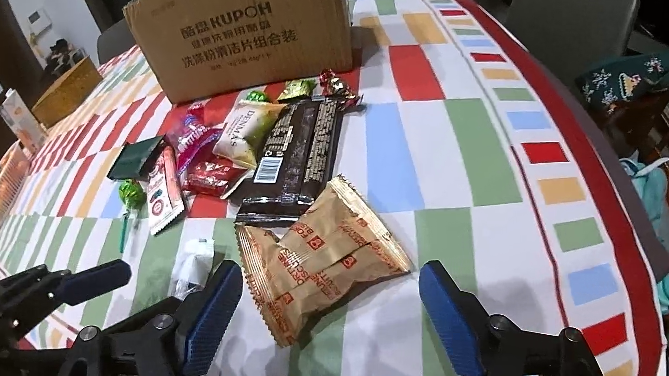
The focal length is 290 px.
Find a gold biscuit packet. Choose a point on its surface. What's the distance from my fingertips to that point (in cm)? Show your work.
Where the fingertips would meet: at (333, 263), depth ~ 12.9 cm
Gold biscuit packet: at (322, 264), depth ~ 12.6 cm
Ahead = object depth - fingertip depth = 12.6 - 12.9 = -0.3 cm
Right of the fingertips ~ -0.5 cm
Down from the fingertips ~ 0.0 cm
Total distance = sqrt(ahead**2 + right**2 + down**2) = sqrt((-0.3)**2 + (-0.5)**2 + 0.0**2) = 0.6 cm
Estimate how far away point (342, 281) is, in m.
0.129
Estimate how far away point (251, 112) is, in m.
0.222
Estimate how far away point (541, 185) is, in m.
0.163
